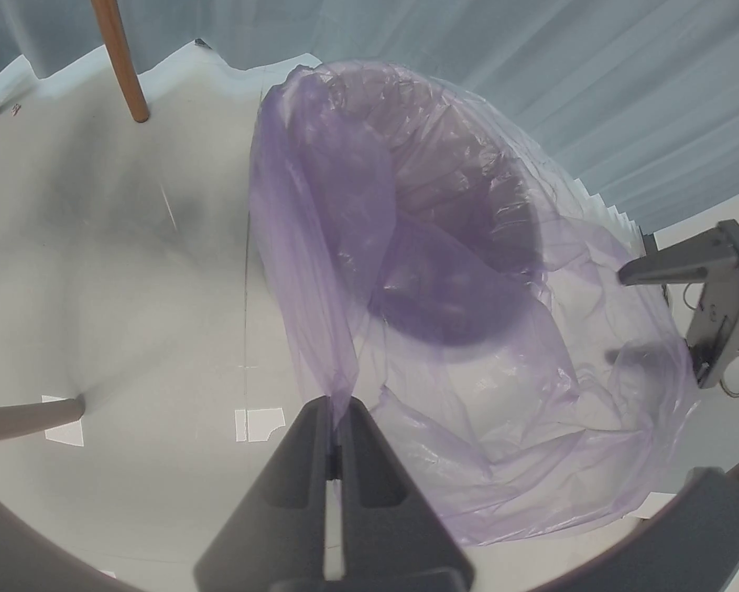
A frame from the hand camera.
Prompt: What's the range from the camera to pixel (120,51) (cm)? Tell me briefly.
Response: Somewhere near 15.9 cm.

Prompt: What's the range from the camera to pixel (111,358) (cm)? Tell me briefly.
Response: Somewhere near 24.5 cm.

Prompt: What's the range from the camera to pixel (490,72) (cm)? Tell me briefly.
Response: Somewhere near 38.7 cm.

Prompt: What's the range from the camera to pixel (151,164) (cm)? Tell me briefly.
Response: Somewhere near 29.4 cm.

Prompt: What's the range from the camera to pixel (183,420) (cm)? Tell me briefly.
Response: Somewhere near 27.6 cm.

